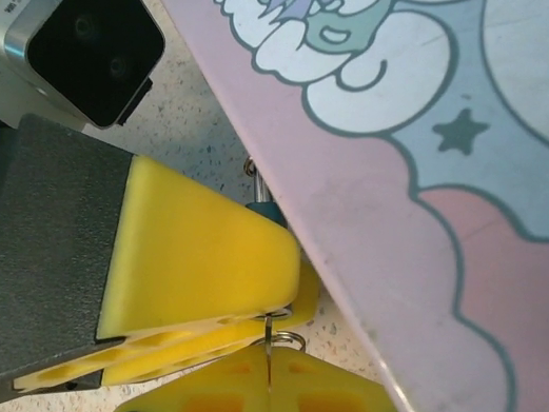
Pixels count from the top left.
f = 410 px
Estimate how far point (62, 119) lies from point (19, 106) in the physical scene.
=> 0.7 inches
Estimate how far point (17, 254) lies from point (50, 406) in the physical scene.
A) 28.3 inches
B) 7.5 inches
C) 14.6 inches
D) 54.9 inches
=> B
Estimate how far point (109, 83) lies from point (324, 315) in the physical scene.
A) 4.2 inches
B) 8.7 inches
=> A
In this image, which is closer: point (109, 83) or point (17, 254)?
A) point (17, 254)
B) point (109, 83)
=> A
